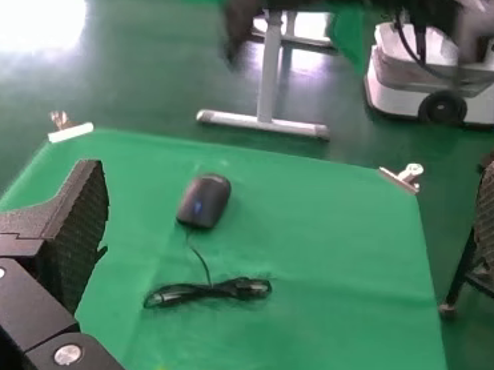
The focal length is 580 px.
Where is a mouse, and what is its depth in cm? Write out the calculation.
Pixel: (204, 200)
Edges: (184, 193), (223, 209)
Apparent size = √((223 − 184)² + (209 − 193)²) = 42 px
Real size ≈ 5.1 cm
Depth = focal length × real size / apparent size = 580 × 5.1 / 42 = 70.4 cm
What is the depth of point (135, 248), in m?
0.642
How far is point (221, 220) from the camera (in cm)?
68.3
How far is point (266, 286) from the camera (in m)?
0.601
